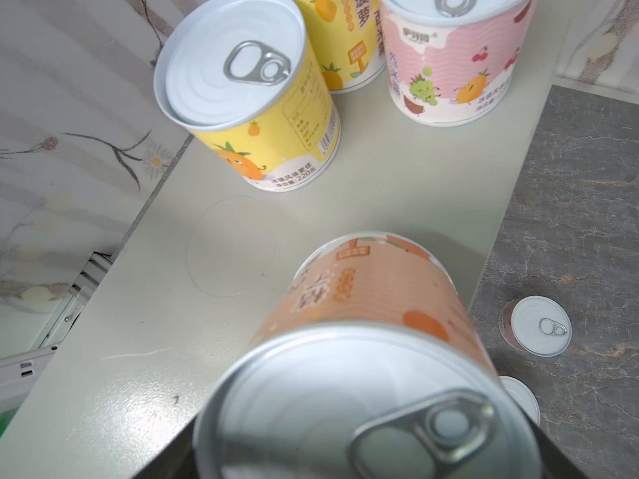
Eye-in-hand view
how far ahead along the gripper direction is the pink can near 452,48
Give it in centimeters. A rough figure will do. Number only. 8
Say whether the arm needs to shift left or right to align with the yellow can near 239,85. left
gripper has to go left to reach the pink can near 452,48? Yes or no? No.
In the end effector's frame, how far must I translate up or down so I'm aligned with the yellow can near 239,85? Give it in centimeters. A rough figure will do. up: 9
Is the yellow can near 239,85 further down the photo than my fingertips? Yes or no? No.
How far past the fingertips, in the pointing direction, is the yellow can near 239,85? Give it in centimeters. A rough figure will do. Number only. 8
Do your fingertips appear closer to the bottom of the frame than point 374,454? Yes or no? No.
